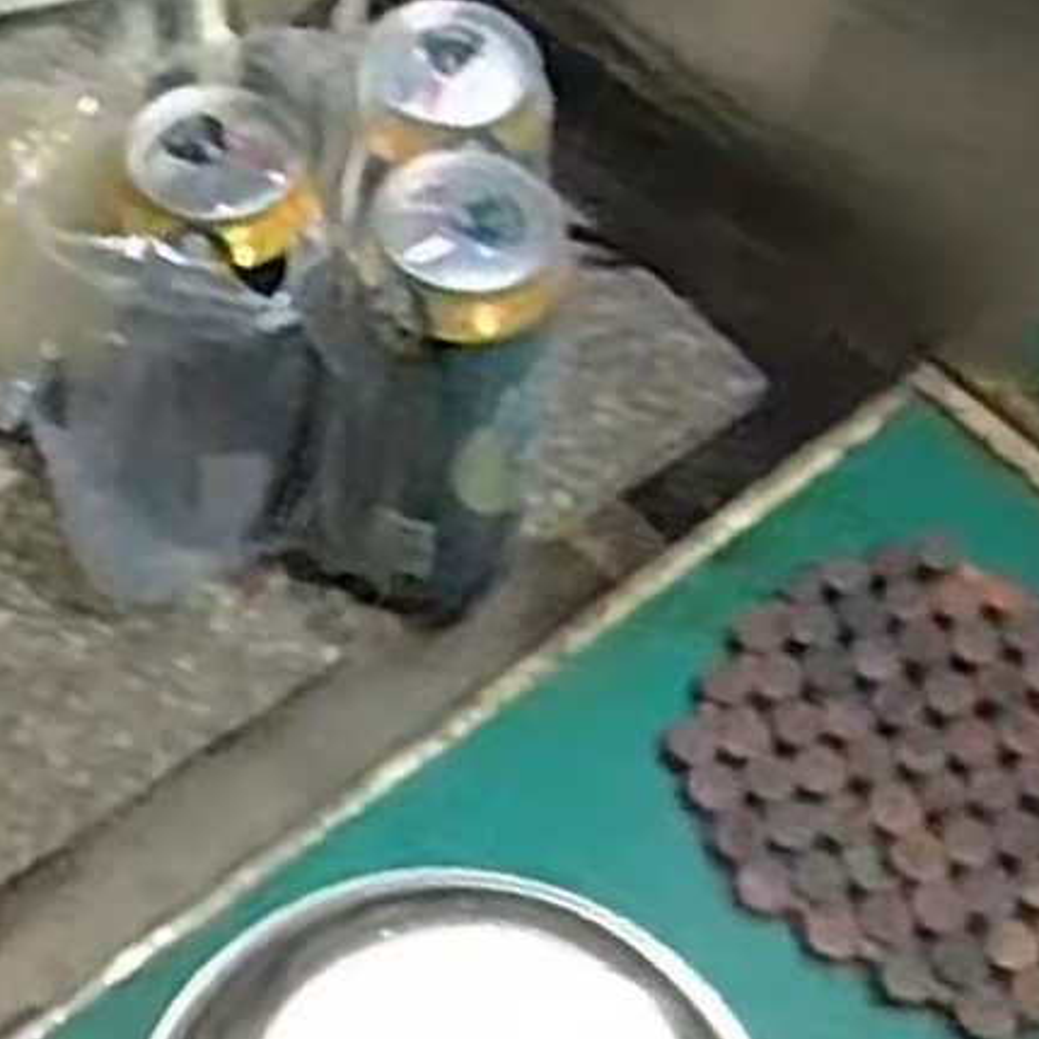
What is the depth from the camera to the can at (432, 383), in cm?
63.8
